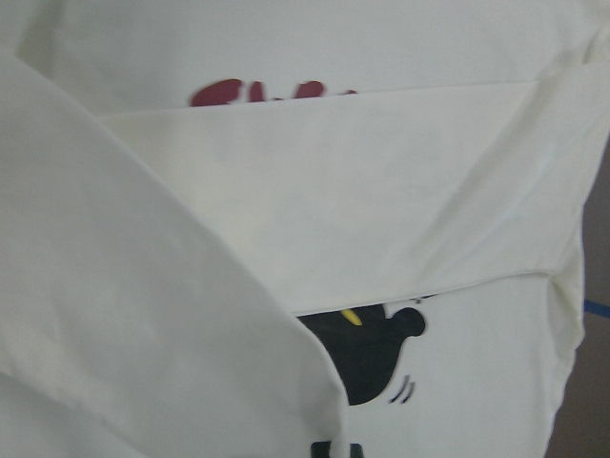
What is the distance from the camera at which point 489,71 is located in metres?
0.324

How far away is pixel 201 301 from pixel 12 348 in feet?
0.298

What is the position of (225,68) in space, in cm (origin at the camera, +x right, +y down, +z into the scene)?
(-4.7, -9.5, 25.8)

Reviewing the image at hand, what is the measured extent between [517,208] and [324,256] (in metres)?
0.162

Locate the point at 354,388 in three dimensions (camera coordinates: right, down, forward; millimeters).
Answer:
(33, 107, 302)

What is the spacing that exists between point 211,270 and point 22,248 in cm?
9.1

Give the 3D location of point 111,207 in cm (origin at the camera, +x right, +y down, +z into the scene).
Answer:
(-9.1, -1.1, 20.8)

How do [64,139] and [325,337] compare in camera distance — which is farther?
[325,337]

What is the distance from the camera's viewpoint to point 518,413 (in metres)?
0.356

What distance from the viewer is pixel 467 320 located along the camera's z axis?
33.1 cm

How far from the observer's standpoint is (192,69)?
25.2 centimetres

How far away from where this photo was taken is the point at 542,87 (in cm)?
34.2

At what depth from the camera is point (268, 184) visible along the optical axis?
27.2 centimetres

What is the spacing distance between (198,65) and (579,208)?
0.314 metres

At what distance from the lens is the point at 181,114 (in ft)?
0.826

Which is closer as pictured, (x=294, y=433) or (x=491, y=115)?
(x=294, y=433)

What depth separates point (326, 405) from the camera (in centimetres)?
17.2

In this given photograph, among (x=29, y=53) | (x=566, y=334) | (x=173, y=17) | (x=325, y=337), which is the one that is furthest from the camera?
(x=566, y=334)

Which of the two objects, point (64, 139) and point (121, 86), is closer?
point (64, 139)

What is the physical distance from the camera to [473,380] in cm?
33.7

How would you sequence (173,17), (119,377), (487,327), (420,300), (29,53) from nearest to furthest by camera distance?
(119,377) < (29,53) < (173,17) < (420,300) < (487,327)

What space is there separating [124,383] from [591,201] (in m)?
0.372

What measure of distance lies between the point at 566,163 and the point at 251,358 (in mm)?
306
